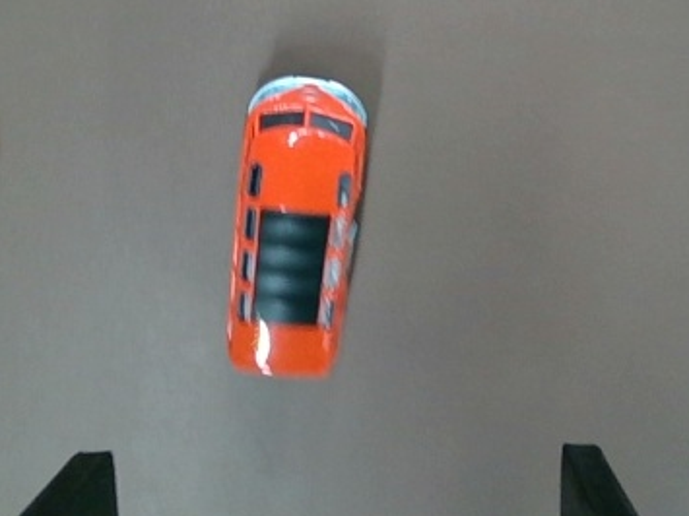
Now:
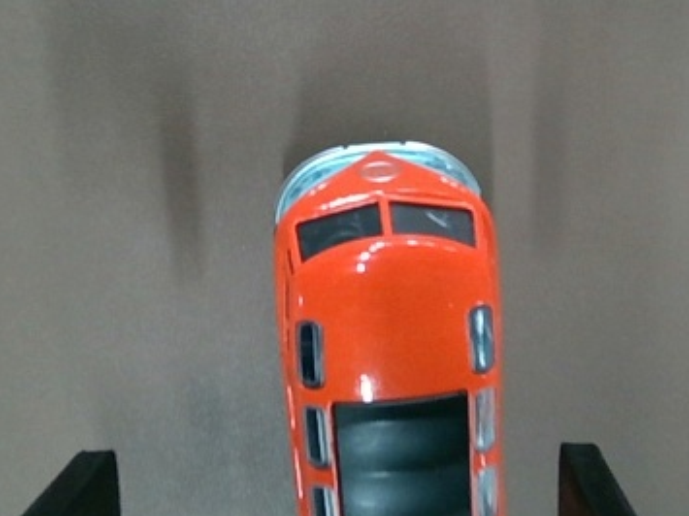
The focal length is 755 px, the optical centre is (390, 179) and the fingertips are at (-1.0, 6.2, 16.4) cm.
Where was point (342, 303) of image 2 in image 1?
[276, 158]
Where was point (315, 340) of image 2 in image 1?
[259, 174]
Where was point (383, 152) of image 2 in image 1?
[314, 85]
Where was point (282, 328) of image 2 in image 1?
[242, 168]
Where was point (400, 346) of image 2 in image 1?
[302, 186]
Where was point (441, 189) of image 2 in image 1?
[340, 110]
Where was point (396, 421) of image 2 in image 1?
[294, 221]
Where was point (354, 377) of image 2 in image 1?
[276, 196]
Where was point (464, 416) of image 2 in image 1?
[327, 228]
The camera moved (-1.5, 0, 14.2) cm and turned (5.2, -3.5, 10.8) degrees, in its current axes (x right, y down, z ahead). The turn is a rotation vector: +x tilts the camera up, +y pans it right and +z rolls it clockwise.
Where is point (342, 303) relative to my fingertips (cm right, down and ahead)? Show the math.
In image 1: (276, 158)
Lens distortion: small
With the camera's turn undone = (276, 158) rotated by (-5.2, 3.5, -10.8) degrees = (327, 243)
Disparity in y = 243 - 303 = -60 px
Pixels from centre = 243 - 179 = 64 px
Depth = (focal length · move down - pixels from centre · move ahead) / disparity = (755 · 0 - 64 · 14.2) / (-60) = (0 - 908.8) / (-60) = -908.8 / (-60) = 15.1 cm
Right of the camera = (x - centre x) · depth / focal length = (342 - 390) · 15.1 / 755 = -1.0 cm
Down from the camera = (y - centre y) · depth / focal length = (303 - 179) · 15.1 / 755 = 2.5 cm
From the fingertips = (right, down, depth) - fingertips = (-1.0, 2.5, 15.1) - (-1.0, 6.2, 16.4) = (0.0, -3.7, -1.3) cm
Would the fingertips close on that exact spot? no
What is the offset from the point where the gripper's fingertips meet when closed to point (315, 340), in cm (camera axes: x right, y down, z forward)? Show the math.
In image 1: (259, 174)
Lens distortion: small
With the camera's turn undone = (259, 174) rotated by (-5.2, 3.5, -10.8) degrees = (313, 262)
Disparity in y = 262 - 340 = -78 px
Pixels from centre = 262 - 179 = 83 px
Depth = (focal length · move down - pixels from centre · move ahead) / disparity = (755 · 0 - 83 · 14.2) / (-78) = (0 - 1178.6) / (-78) = -1178.6 / (-78) = 15.1 cm
Right of the camera = (x - centre x) · depth / focal length = (315 - 390) · 15.1 / 755 = -1.5 cm
Down from the camera = (y - centre y) · depth / focal length = (340 - 179) · 15.1 / 755 = 3.2 cm
From the fingertips = (right, down, depth) - fingertips = (-1.5, 3.2, 15.1) - (-1.0, 6.2, 16.4) = (-0.5, -3.0, -1.3) cm
Would the fingertips close on that exact spot? no
